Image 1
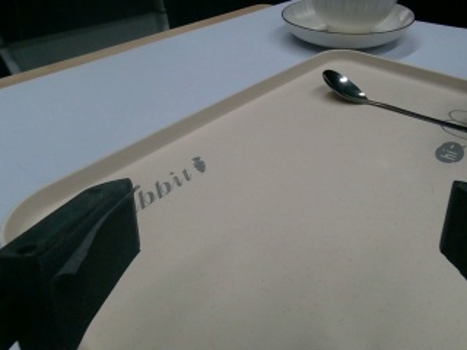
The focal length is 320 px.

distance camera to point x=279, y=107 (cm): 32
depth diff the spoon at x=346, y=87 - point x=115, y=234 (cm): 24
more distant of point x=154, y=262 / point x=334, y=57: point x=334, y=57
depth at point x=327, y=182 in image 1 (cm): 23
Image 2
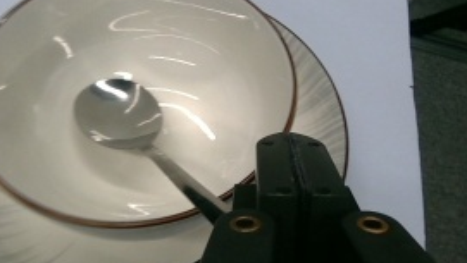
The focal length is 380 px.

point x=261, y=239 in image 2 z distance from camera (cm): 7
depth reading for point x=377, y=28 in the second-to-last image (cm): 48
